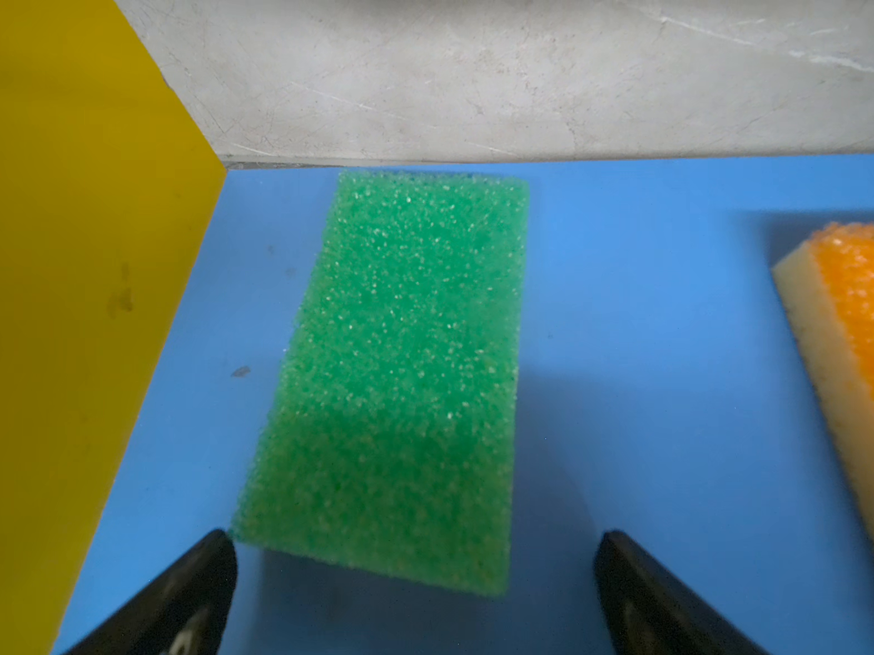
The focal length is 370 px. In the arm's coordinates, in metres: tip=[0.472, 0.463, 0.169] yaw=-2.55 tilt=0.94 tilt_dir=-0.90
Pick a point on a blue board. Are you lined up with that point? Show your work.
Blue board: pixel (672, 443)
Going straight down, the gripper lands at: (413, 547)
Error right in the image ≈ 0.074 m
Error up in the image ≈ 0.025 m
Image right, in the arm's axes = (cos(yaw), sin(yaw)) = (cos(-2.55), sin(-2.55)) = (-0.830, -0.558)
Image up, in the arm's axes = (-sin(yaw), cos(yaw)) = (0.558, -0.830)
Move = error right * image right + error up * image up = 0.074 * (-0.830, -0.558) + 0.025 * (0.558, -0.830) = (-0.047, -0.062) m
Target = tip + move = (0.472, 0.463) + (-0.047, -0.062) = (0.425, 0.401) m
Distance to move = sqrt((-0.047)^2 + (-0.062)^2) = 0.078 m
Lined up (within 0.02 m)? 0.078 >= 0.02, so no
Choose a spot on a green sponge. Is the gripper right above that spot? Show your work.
Green sponge: pixel (380, 484)
Going straight down, the gripper lands at: (413, 547)
Error right in the image ≈ -0.007 m
Error up in the image ≈ 0.013 m
Image right, in the arm's axes = (cos(yaw), sin(yaw)) = (cos(-2.55), sin(-2.55)) = (-0.830, -0.558)
Image up, in the arm's axes = (-sin(yaw), cos(yaw)) = (0.558, -0.830)
Move = error right * image right + error up * image up = -0.007 * (-0.830, -0.558) + 0.013 * (0.558, -0.830) = (0.013, -0.007) m
Target = tip + move = (0.472, 0.463) + (0.013, -0.007) = (0.485, 0.456) m
Distance to move = sqrt(0.013^2 + (-0.007)^2) = 0.015 m
Lined up (within 0.02 m)? 0.015 < 0.02, so yes
